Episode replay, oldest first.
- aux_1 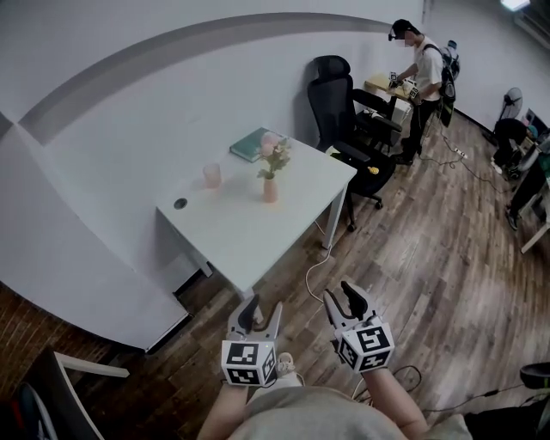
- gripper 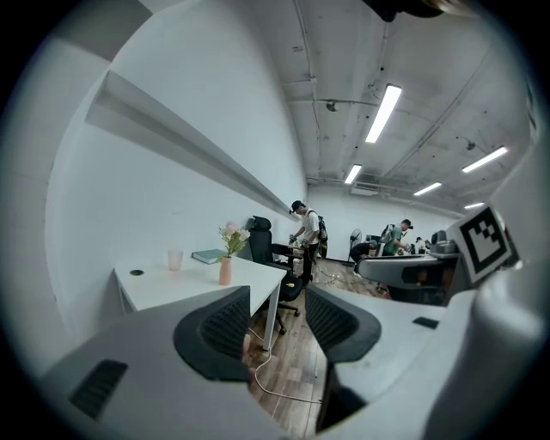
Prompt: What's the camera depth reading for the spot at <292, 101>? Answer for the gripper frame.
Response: 1.68 metres

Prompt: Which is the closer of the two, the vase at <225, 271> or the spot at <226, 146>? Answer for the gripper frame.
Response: The vase at <225, 271>

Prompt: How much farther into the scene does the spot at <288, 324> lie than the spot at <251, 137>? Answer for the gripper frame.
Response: 0.20 metres

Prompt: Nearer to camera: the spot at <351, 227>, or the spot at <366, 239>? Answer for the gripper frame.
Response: The spot at <366, 239>

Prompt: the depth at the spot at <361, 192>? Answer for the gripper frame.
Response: 4.41 metres

